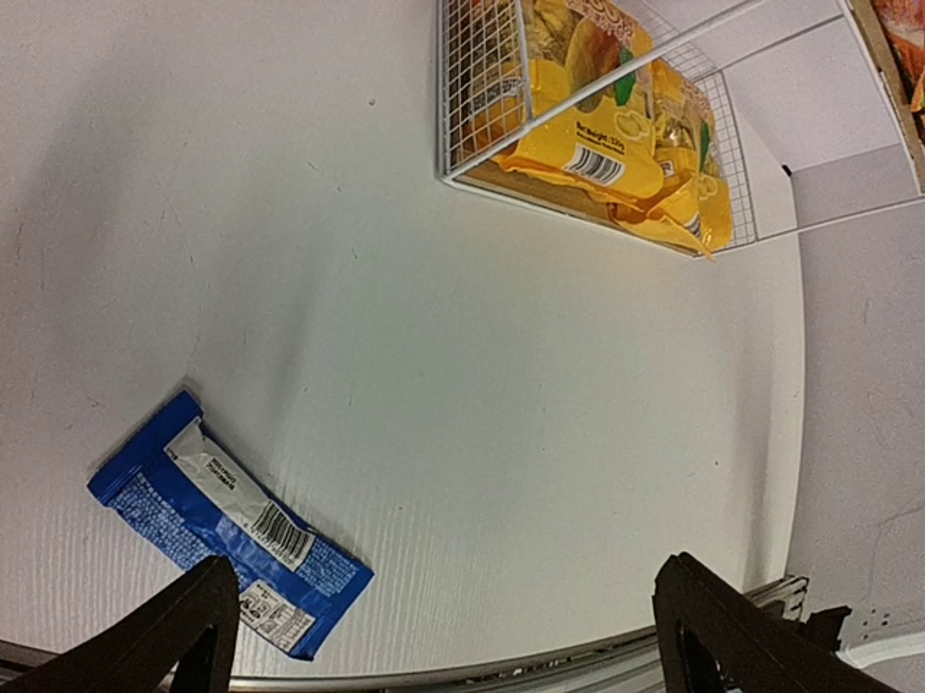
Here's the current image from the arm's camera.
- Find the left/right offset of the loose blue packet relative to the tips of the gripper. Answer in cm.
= left 10
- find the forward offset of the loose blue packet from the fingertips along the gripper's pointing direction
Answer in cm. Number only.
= 7
